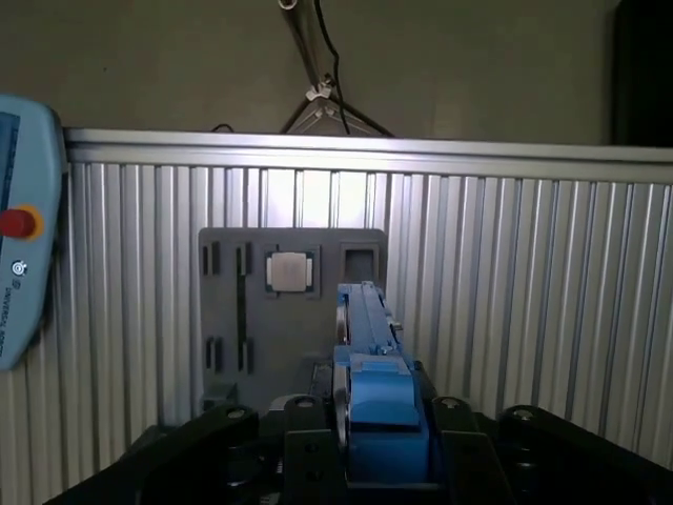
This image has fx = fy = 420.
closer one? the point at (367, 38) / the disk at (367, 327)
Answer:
the disk at (367, 327)
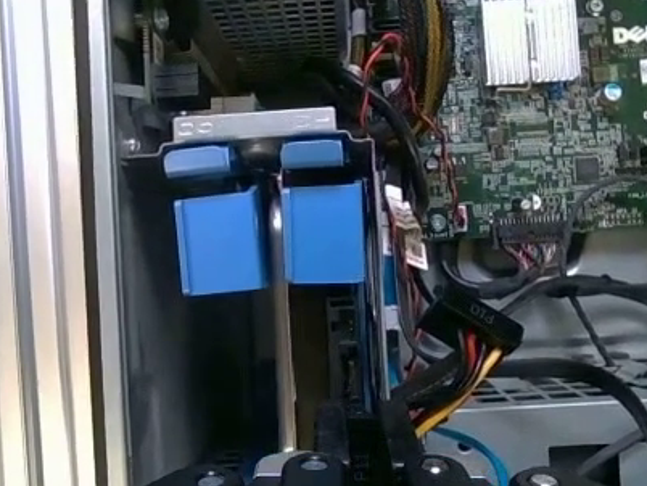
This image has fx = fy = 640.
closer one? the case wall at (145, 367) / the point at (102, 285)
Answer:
the point at (102, 285)
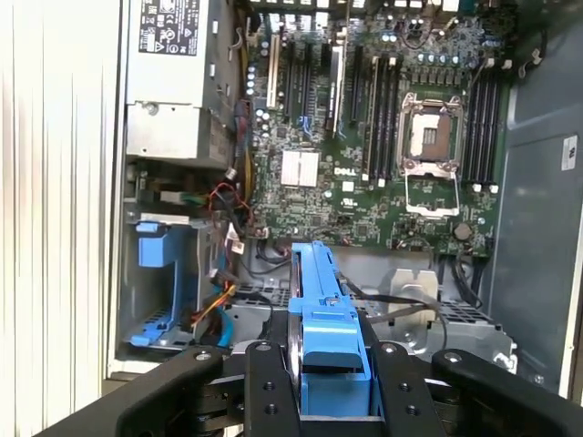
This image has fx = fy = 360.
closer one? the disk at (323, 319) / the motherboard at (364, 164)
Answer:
the disk
